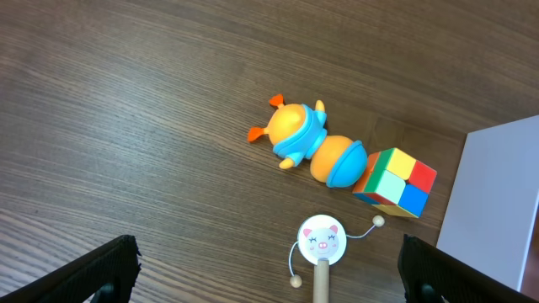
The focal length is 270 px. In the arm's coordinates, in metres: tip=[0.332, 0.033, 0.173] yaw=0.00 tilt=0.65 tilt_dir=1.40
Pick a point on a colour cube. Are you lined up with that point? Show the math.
Colour cube: at (393, 185)
Where the gripper would land, going straight down: (245, 218)
Error right in the image ≈ 0.134 m
Error up in the image ≈ 0.032 m
Image right, in the arm's axes = (cos(yaw), sin(yaw)) = (cos(0.00), sin(0.00)) = (1.000, 0.000)
Image up, in the arm's axes = (-sin(yaw), cos(yaw)) = (0.000, 1.000)
Move = error right × image right + error up × image up = 0.134 × (1.000, 0.000) + 0.032 × (0.000, 1.000) = (0.134, 0.032) m
Goal = tip + move = (0.332, 0.033) + (0.134, 0.032) = (0.466, 0.065) m
Length of the move = √(0.134² + 0.032²) = 0.138 m
Lined up (within 0.02 m)? 0.138 ≥ 0.02, so no
